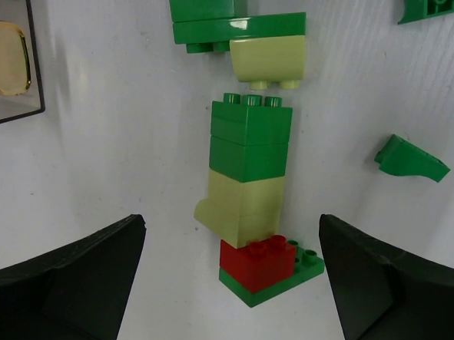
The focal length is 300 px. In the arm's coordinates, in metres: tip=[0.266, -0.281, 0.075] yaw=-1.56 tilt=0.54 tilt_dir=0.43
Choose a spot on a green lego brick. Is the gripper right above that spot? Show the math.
Green lego brick: at (402, 159)
Where the gripper would land: (235, 209)
Error right in the picture ~ 0.085 m
Error up in the picture ~ 0.024 m
Picture right, in the arm's axes = (cos(yaw), sin(yaw)) = (cos(-1.56), sin(-1.56)) = (0.011, -1.000)
Picture up, in the arm's axes = (-sin(yaw), cos(yaw)) = (1.000, 0.011)
Move = error right * picture right + error up * picture up = 0.085 * (0.011, -1.000) + 0.024 * (1.000, 0.011) = (0.025, -0.085) m
Target = tip + move = (0.266, -0.281) + (0.025, -0.085) = (0.291, -0.366) m
Distance to move = sqrt(0.025**2 + (-0.085)**2) = 0.089 m
Lined up (within 0.02 m)? 0.089 >= 0.02, so no
